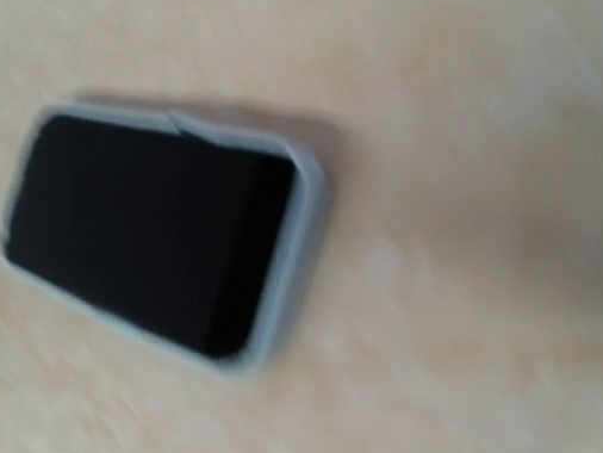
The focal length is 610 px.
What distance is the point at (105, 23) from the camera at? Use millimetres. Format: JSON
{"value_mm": 260}
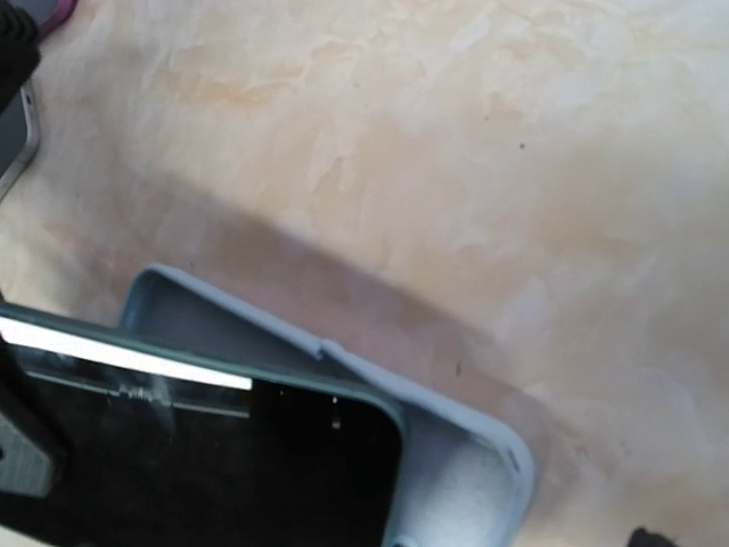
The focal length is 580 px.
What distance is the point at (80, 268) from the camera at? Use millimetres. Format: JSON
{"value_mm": 241}
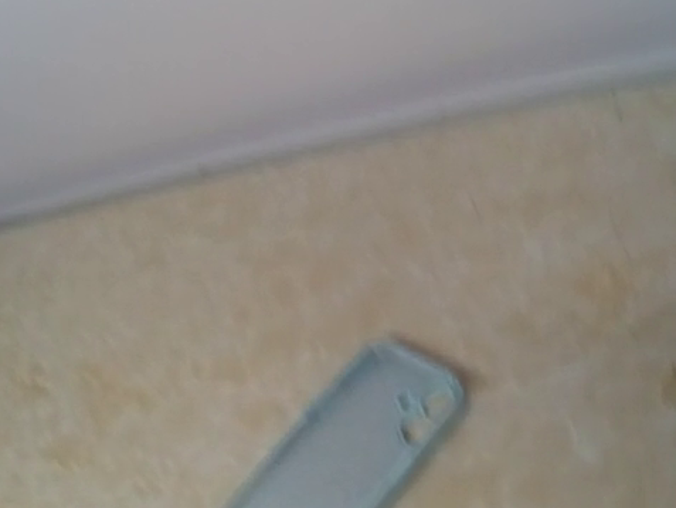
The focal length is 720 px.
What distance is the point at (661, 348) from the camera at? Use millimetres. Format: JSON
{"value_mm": 339}
